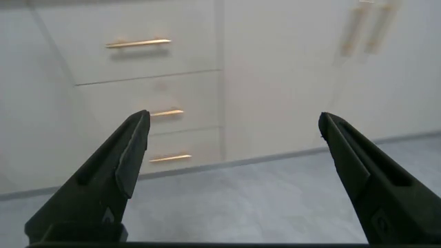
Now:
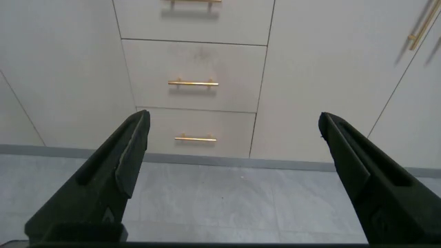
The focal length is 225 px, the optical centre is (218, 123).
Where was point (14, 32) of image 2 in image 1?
out of view
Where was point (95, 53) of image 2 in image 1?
[50, 102]
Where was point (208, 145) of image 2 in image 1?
[182, 157]
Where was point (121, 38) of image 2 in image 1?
[75, 84]
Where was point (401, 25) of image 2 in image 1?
[334, 36]
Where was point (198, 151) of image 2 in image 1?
[174, 164]
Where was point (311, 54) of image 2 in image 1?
[261, 70]
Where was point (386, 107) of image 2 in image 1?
[333, 99]
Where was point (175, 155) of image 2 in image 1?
[153, 171]
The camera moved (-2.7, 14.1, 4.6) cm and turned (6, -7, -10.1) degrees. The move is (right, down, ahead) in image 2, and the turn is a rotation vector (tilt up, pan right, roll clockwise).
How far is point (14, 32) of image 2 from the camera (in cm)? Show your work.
In image 1: out of view, so can't triangulate
Depth ≈ 63.5 cm
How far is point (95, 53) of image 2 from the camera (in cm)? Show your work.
In image 1: (50, 102)
Lens distortion: small
With the camera's turn undone = (50, 102) rotated by (-6, 7, 10.1) degrees = (94, 102)
Parallax in y = 102 − 53 = 49 px
Pixels from centre = 102 − 123 = -21 px
Depth = (focal length × move down − pixels from centre × move ahead) ÷ parallax = (225 × 14.1 − (-21) × 4.6) ÷ 49 = (3172.5 − (-96.6)) ÷ 49 = 3269.1 ÷ 49 = 66.7 cm
